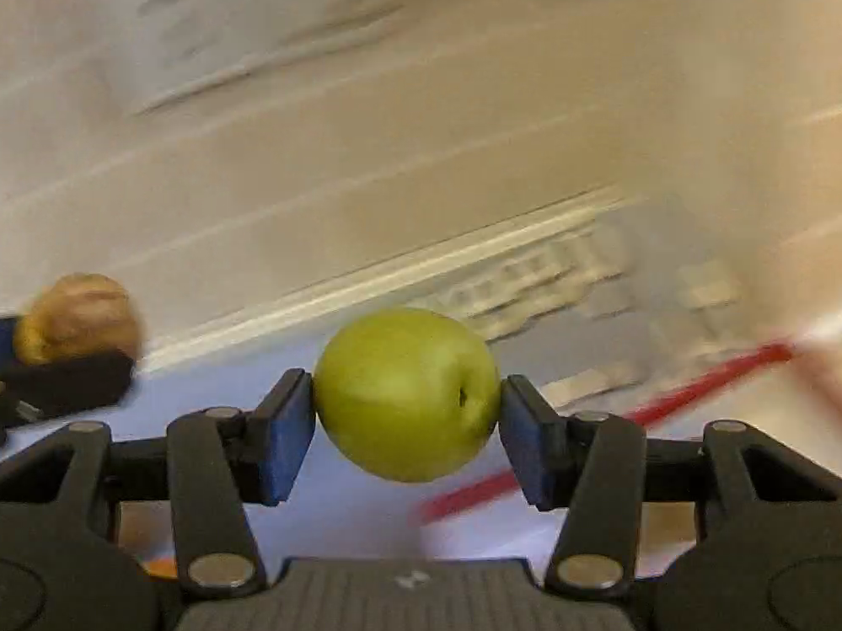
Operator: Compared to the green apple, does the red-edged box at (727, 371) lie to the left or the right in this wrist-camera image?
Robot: right
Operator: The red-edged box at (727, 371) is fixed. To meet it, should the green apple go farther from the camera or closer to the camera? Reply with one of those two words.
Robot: farther
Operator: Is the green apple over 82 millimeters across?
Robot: nope
